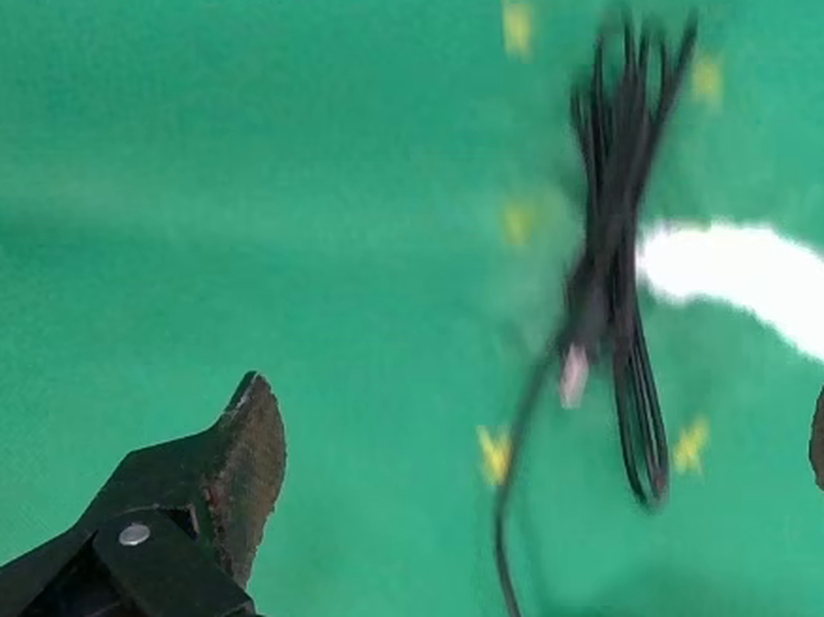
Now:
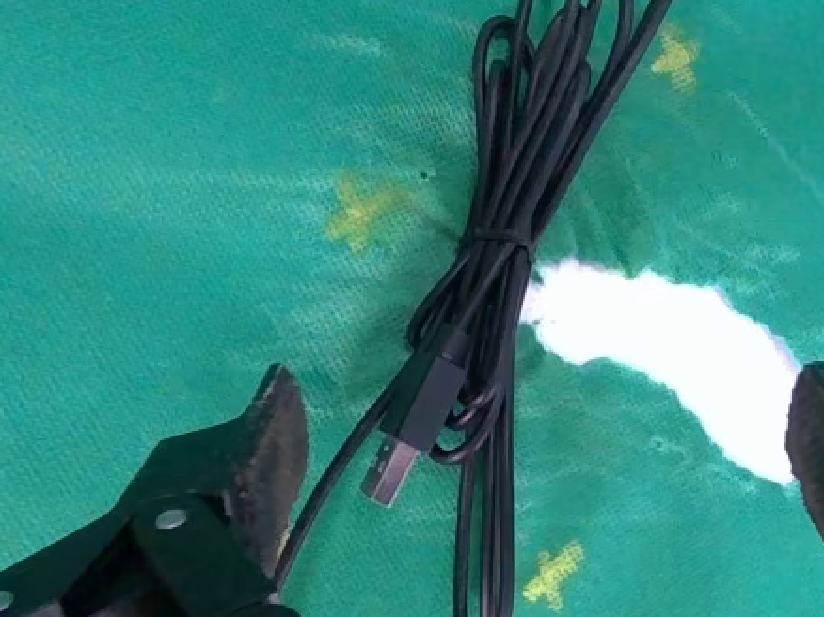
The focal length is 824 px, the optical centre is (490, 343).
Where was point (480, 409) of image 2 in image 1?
[620, 342]
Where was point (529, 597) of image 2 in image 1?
[678, 458]
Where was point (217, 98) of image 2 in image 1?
[410, 160]
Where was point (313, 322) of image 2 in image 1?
[496, 294]
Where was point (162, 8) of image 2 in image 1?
[368, 110]
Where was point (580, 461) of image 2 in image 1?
[694, 363]
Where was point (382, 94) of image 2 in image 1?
[514, 137]
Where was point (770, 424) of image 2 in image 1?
out of view
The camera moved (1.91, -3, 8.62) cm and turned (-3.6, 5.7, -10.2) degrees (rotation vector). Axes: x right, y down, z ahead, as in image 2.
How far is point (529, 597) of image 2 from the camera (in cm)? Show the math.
In image 1: (678, 458)
Lens distortion: small
With the camera's turn undone = (678, 458) rotated by (3.6, -5.7, 10.2) degrees = (575, 428)
Disparity in y = 428 − 597 = -169 px
Pixels from centre = 428 − 343 = 85 px
Depth = (focal length × move down − pixels from centre × move ahead) / disparity = (824 × (-3) − 85 × 8.62) / (-169) = (-2472 − 732.7) / (-169) = -3204.7 / (-169) = 19.0 cm
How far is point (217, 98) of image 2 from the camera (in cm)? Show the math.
In image 1: (410, 160)
Lens distortion: small
With the camera's turn undone = (410, 160) rotated by (3.6, -5.7, 10.2) degrees = (364, 83)
Disparity in x = 364 − 217 = 147 px
Pixels from centre = 364 − 490 = -126 px
Depth = (focal length × move right − pixels from centre × move ahead) / disparity = (824 × 1.91 − (-126) × 8.62) / 147 = (1573.84 − (-1086.12)) / 147 = 2659.96 / 147 = 18.1 cm
